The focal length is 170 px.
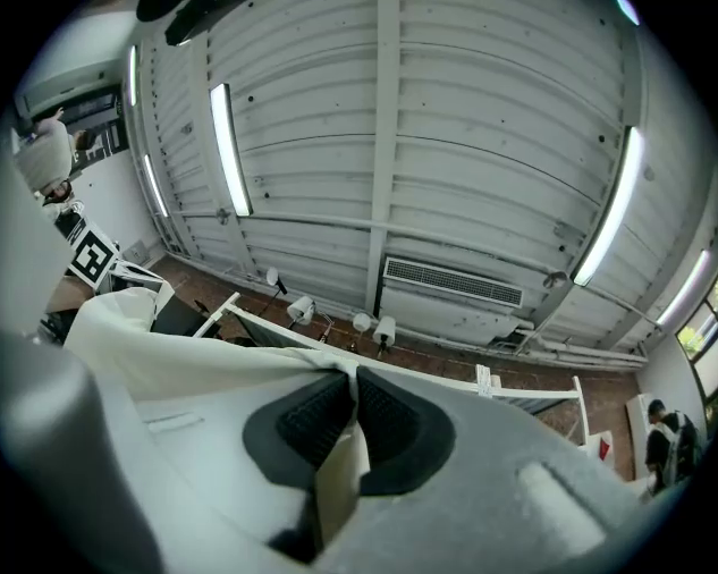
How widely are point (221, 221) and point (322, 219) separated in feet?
3.76

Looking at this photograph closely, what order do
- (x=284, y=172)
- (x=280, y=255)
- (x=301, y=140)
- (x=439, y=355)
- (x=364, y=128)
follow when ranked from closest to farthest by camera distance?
(x=364, y=128), (x=301, y=140), (x=284, y=172), (x=439, y=355), (x=280, y=255)

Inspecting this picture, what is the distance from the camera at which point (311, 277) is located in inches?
86.57

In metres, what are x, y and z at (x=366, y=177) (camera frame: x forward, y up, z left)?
(1.217, 0.870, -0.066)

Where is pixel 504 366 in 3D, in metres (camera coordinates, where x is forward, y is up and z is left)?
(1.461, -0.885, -1.595)

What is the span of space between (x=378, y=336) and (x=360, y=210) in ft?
3.47

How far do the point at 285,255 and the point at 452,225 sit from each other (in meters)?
1.92

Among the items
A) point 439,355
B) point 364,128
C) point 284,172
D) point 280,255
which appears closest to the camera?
point 364,128

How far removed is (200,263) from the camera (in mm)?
2568

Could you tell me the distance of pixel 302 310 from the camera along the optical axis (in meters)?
1.25

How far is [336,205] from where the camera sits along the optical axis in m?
1.45

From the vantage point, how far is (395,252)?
158.9 cm

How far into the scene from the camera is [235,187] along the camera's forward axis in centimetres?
115.9

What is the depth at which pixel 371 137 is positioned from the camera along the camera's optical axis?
100.6 centimetres

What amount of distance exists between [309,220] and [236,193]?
74.1cm

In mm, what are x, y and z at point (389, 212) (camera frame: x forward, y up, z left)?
(1351, 623, -258)

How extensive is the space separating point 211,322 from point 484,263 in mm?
2359

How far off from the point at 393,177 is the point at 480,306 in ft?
4.33

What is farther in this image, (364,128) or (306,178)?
(306,178)

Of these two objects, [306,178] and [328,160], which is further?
[306,178]

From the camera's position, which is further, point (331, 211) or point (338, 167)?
point (331, 211)

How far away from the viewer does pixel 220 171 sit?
1462 millimetres

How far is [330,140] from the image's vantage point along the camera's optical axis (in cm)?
108.3
